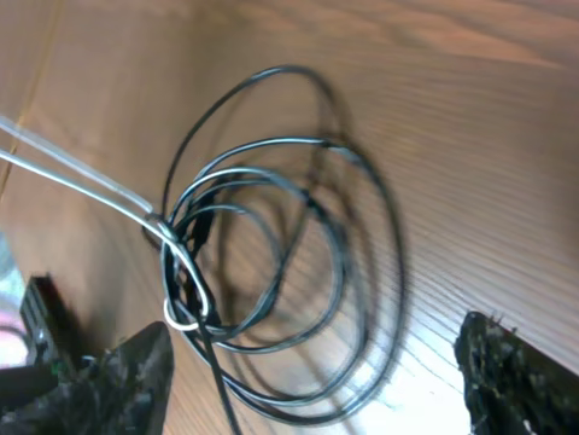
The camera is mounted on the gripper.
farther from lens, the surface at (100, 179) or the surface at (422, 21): The surface at (100, 179).
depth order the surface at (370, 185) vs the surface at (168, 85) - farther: The surface at (168, 85).
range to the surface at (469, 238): 19 cm.
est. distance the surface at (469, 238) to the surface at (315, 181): 11 cm.
